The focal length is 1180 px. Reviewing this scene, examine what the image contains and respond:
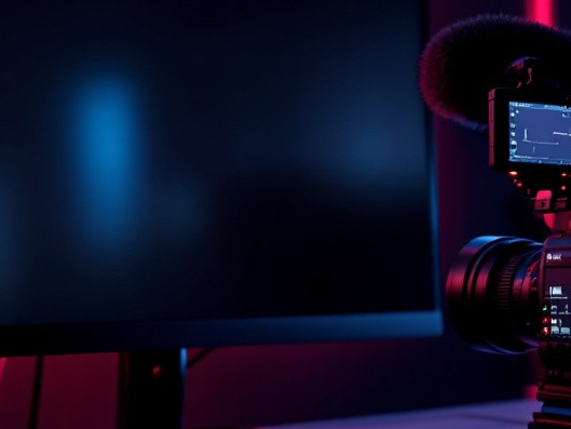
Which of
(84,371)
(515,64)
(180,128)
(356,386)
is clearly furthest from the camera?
(356,386)

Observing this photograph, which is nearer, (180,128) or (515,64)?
(515,64)

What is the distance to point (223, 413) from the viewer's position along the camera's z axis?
70.1 inches

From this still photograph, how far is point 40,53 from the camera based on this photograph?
3.78 feet

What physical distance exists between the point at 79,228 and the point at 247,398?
720 mm

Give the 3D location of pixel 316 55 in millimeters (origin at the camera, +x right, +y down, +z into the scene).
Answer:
(36, -180, 1339)

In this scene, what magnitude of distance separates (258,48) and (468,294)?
1.24 feet

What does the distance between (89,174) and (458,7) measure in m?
1.13

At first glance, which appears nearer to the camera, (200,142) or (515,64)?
(515,64)

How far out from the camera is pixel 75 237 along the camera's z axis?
1.16 meters

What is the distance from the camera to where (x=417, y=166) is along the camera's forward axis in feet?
4.64

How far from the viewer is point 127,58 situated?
120cm

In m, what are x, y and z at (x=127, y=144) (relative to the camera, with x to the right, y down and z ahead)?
(-0.16, -0.07, 1.19)

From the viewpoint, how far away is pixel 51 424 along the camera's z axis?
5.28ft

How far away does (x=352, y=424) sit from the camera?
1.51 meters

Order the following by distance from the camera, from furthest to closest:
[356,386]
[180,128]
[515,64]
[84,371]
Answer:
[356,386], [84,371], [180,128], [515,64]

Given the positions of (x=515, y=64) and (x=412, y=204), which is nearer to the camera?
(x=515, y=64)

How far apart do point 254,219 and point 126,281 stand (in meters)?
0.17

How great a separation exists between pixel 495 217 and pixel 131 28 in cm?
112

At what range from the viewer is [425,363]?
6.76 ft

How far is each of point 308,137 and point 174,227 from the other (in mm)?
201

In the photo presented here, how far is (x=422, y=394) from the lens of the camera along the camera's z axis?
2.06 meters

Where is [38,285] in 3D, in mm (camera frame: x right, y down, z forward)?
(-237, 68, 1133)
